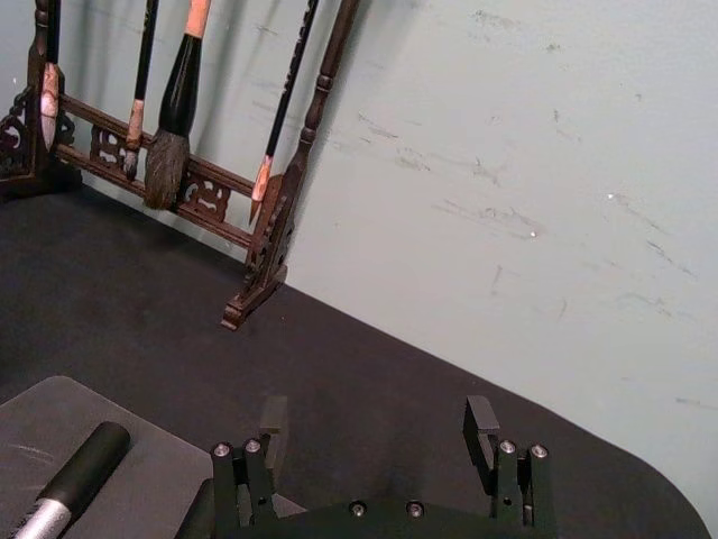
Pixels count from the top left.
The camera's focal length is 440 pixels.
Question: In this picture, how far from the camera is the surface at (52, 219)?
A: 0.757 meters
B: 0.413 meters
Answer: B

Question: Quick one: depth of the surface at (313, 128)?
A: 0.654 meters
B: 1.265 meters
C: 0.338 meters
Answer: C

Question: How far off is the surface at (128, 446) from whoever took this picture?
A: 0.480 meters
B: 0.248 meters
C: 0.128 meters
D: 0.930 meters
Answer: B

